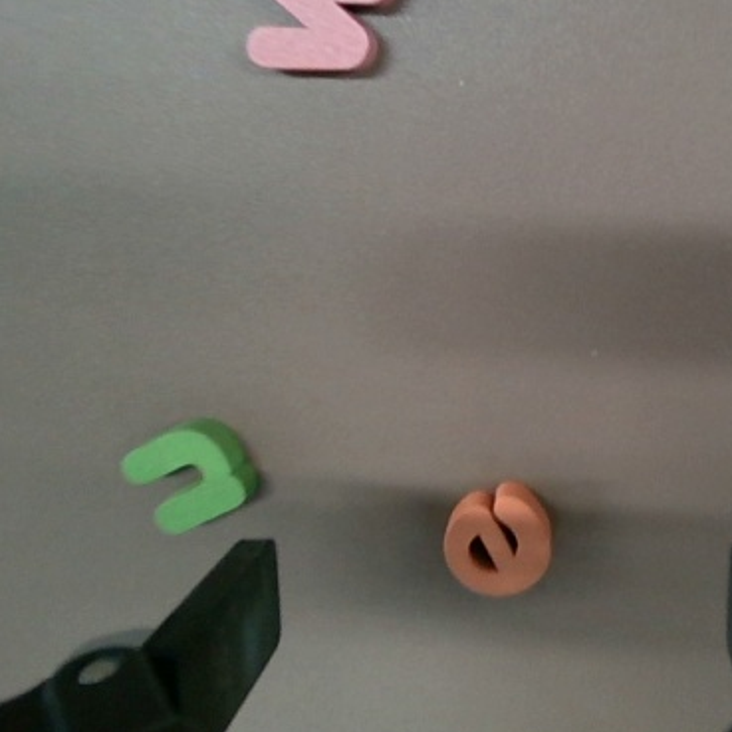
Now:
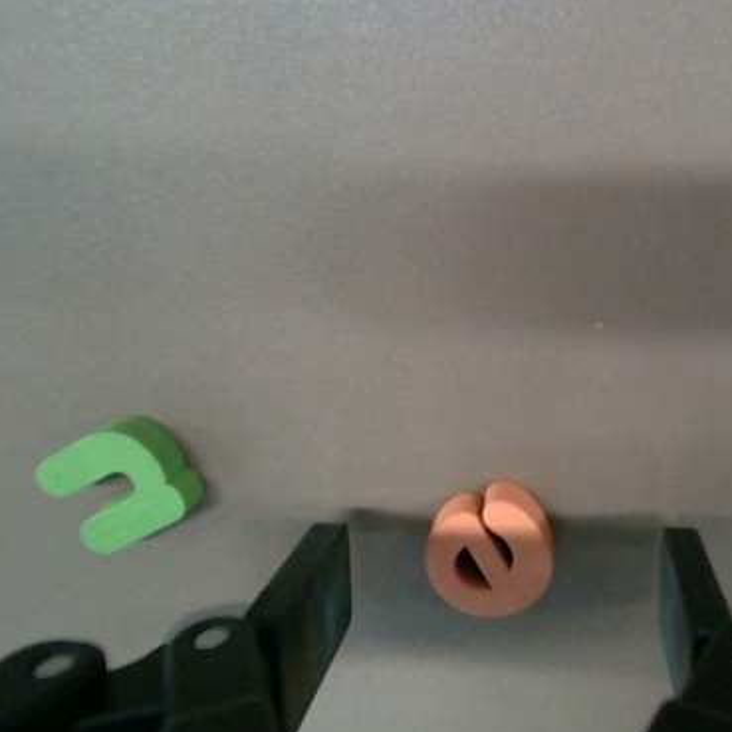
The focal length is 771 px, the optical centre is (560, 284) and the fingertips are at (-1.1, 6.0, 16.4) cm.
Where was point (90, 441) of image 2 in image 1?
[169, 437]
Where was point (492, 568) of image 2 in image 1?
[500, 553]
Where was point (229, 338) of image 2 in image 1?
[288, 355]
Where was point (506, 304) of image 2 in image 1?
[520, 333]
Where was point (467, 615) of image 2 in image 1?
[476, 594]
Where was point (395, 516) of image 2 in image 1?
[419, 509]
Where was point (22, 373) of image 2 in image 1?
[114, 379]
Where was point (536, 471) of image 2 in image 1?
[539, 471]
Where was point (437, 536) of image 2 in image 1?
[454, 526]
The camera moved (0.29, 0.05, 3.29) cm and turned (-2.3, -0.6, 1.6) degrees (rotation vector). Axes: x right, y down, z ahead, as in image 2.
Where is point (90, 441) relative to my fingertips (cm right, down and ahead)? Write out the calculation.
In image 1: (169, 437)
Lens distortion: small
Corrected for the turn = (169, 437) rotated by (2.3, 0.6, -1.6) degrees = (186, 415)
Disparity in x = 186 − 90 = 96 px
Pixels from centre = 186 − 560 = -374 px
Depth = (focal length × move right − pixels from centre × move ahead) / disparity = (771 × 0.29 − (-374) × 3.29) / 96 = (223.59 − (-1230.46)) / 96 = 1454.05 / 96 = 15.1 cm
Right of the camera = (x − centre x) × depth / focal length = (90 − 560) × 15.1 / 771 = -9.2 cm
Down from the camera = (y − centre y) × depth / focal length = (441 − 284) × 15.1 / 771 = 3.1 cm
From the fingertips = (right, down, depth) − fingertips = (-9.2, 3.1, 15.1) − (-1.1, 6.0, 16.4) = (-8.1, -2.9, -1.3) cm
Between the fingers? no
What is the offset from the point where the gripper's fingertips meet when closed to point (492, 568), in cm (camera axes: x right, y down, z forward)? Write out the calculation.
In image 1: (500, 553)
Lens distortion: small
Corrected for the turn = (500, 553) rotated by (2.3, 0.6, -1.6) degrees = (516, 520)
Disparity in y = 520 − 568 = -48 px
Pixels from centre = 520 − 284 = 236 px
Depth = (focal length × move down − pixels from centre × move ahead) / disparity = (771 × 0.05 − 236 × 3.29) / (-48) = (38.55 − 776.44) / (-48) = -737.89 / (-48) = 15.4 cm
Right of the camera = (x − centre x) × depth / focal length = (492 − 560) × 15.4 / 771 = -1.4 cm
Down from the camera = (y − centre y) × depth / focal length = (568 − 284) × 15.4 / 771 = 5.7 cm
From the fingertips = (right, down, depth) − fingertips = (-1.4, 5.7, 15.4) − (-1.1, 6.0, 16.4) = (-0.3, -0.3, -1.0) cm
Between the fingers? yes
